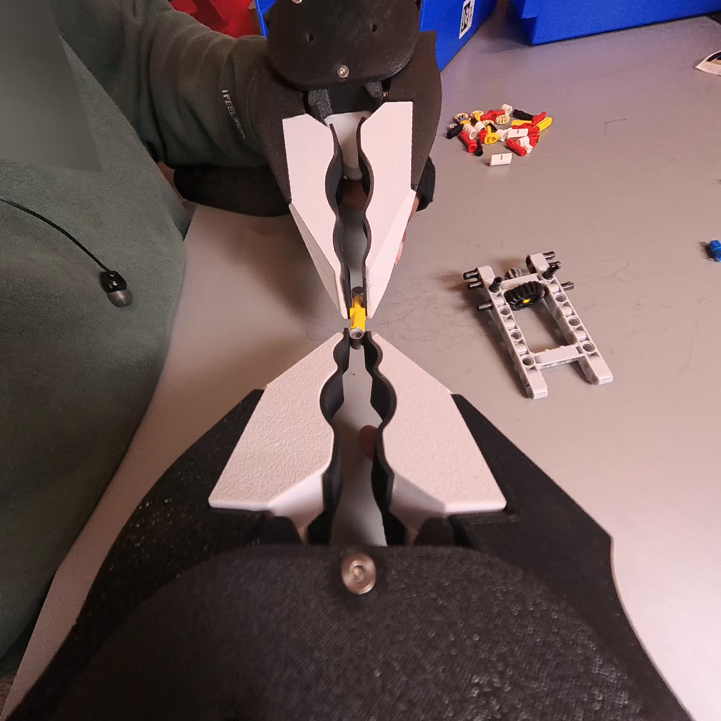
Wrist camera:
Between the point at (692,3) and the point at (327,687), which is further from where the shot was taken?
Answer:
The more distant is the point at (692,3).
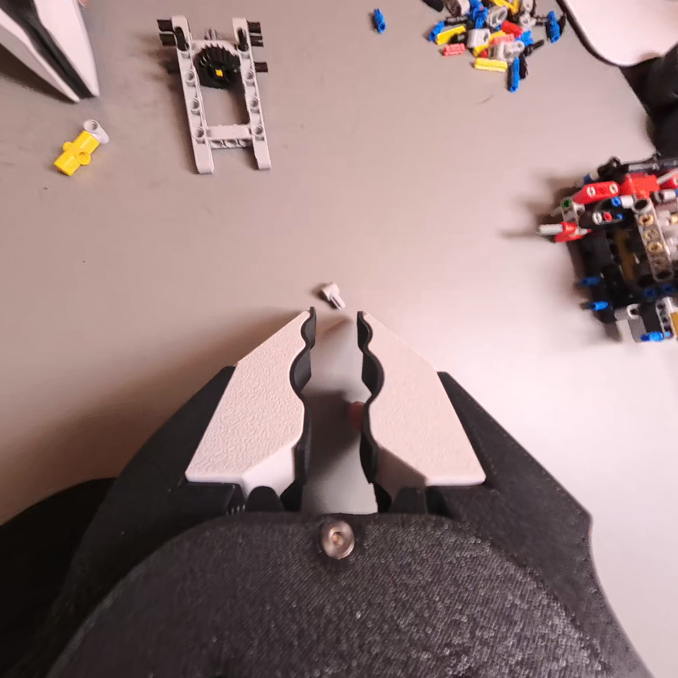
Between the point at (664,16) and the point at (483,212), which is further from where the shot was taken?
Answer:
The more distant is the point at (664,16).
